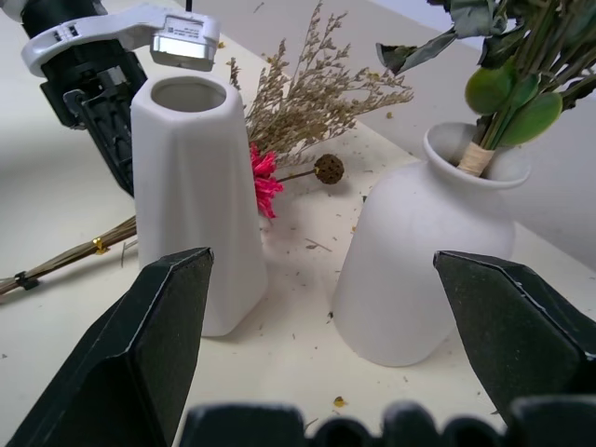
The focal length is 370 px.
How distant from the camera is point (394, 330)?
0.219m

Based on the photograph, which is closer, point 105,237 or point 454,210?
point 454,210

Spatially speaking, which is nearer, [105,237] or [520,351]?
[520,351]

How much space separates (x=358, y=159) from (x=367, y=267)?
8.55 inches

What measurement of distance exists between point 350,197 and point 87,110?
229 millimetres

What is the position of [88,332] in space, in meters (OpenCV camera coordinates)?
(-0.035, 0.019, 0.061)

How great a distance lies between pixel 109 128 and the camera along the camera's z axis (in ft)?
0.710

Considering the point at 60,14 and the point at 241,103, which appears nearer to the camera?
the point at 241,103

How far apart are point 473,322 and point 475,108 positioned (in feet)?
0.363

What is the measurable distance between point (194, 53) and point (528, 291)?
21.2 cm

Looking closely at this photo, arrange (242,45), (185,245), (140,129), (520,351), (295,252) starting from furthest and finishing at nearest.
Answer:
1. (242,45)
2. (295,252)
3. (185,245)
4. (140,129)
5. (520,351)

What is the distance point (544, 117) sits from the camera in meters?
0.163

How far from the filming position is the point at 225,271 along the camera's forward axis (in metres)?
0.205

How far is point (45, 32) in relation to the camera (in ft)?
0.660

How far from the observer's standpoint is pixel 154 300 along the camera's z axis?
0.067 metres

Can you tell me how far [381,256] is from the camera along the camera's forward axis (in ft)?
0.646

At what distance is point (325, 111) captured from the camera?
1.058 feet

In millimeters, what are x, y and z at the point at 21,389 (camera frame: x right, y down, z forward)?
(-149, 92, 201)

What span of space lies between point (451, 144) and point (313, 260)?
14.3 centimetres

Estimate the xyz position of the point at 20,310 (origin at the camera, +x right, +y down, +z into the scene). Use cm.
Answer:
(-17.4, 5.6, 23.2)

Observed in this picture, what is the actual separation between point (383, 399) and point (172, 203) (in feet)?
0.562

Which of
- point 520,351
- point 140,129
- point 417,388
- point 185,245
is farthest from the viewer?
point 417,388

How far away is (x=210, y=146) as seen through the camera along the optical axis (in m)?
0.155
